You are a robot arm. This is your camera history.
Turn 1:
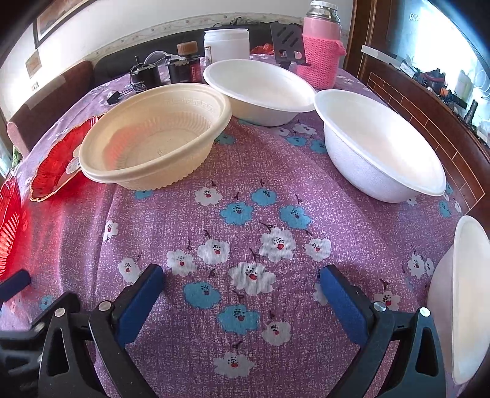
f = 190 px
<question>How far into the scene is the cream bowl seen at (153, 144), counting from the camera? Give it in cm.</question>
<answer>17.4</answer>
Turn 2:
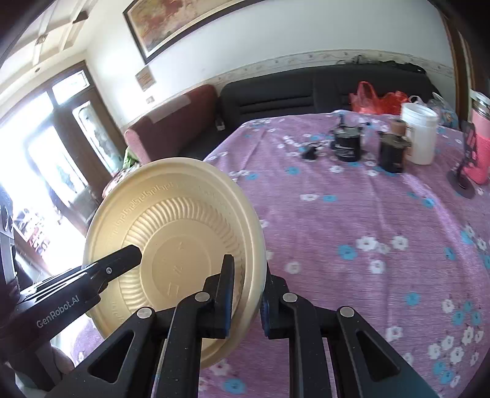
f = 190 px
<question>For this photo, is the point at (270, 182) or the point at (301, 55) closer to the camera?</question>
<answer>point at (270, 182)</answer>
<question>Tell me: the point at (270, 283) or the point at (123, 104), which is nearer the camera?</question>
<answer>point at (270, 283)</answer>
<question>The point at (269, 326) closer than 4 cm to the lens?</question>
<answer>No.</answer>
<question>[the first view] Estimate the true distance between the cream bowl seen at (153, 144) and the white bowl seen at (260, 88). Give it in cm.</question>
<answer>14.5</answer>
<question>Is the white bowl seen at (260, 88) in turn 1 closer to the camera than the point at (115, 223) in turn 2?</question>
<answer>No.</answer>
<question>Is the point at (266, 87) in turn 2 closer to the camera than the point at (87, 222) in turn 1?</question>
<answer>No.</answer>
